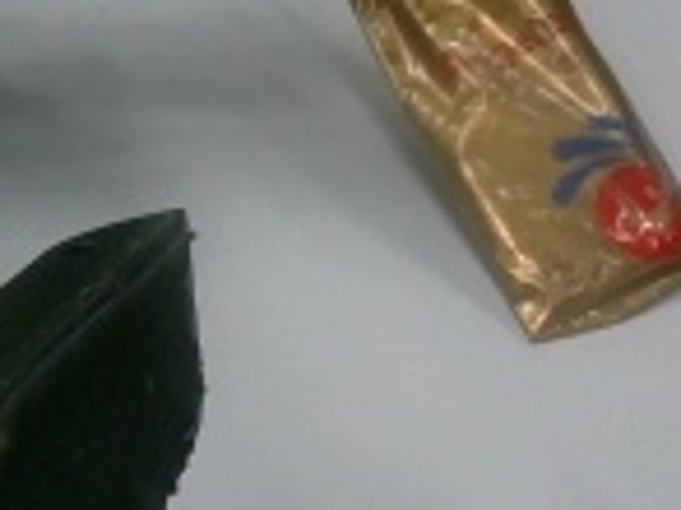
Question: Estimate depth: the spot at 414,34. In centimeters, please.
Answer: 36.9

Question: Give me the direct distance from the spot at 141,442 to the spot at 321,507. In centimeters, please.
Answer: 21.0

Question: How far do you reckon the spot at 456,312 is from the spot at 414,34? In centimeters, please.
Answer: 10.4

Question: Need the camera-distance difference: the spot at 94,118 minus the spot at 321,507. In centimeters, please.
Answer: 16.1

